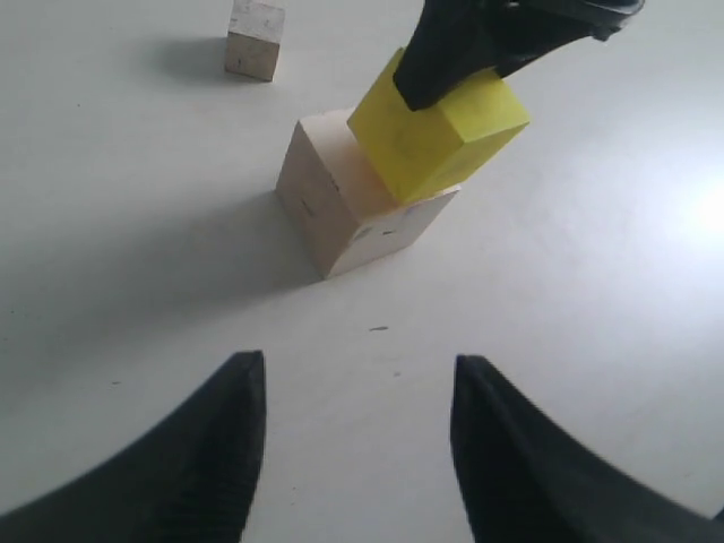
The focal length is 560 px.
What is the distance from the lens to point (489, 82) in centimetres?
27.3

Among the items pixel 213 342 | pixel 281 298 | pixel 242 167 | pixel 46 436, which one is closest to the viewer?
pixel 46 436

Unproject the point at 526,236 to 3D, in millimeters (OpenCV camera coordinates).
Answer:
(136, -7, 454)

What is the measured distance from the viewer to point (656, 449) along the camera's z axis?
1.307 feet

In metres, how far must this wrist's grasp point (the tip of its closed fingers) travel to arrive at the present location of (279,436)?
0.23

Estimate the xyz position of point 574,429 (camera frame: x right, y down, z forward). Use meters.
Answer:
(0.147, 0.126, 0.386)

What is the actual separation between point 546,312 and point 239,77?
0.30 m

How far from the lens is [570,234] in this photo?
470 millimetres

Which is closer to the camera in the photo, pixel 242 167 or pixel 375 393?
pixel 375 393

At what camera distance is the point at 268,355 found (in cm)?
34.4

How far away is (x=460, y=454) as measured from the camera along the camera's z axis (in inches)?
4.39

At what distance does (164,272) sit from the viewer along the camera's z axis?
1.146 ft

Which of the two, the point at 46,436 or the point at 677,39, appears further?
the point at 677,39

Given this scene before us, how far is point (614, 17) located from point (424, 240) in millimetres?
229

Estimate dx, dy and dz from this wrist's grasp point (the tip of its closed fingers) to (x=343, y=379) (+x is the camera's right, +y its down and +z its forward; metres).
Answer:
(-0.012, 0.052, 0.232)

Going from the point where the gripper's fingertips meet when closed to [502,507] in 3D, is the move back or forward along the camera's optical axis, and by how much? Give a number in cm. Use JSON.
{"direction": "back", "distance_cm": 3.2}

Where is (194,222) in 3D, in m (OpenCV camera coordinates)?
(-0.110, -0.016, 0.372)

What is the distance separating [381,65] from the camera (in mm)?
499

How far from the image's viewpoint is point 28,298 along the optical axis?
12.55 inches

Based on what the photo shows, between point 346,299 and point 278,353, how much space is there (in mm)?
60

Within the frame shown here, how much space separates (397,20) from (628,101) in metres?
0.26

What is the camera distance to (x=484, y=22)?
0.21m

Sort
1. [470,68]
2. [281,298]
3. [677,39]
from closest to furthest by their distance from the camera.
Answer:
[470,68], [281,298], [677,39]

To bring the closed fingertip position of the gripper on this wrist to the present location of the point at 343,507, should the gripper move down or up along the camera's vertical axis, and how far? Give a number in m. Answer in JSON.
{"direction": "down", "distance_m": 0.116}

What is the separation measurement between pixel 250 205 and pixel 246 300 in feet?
0.24

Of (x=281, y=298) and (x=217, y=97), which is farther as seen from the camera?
(x=217, y=97)

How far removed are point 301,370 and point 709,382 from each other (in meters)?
0.33
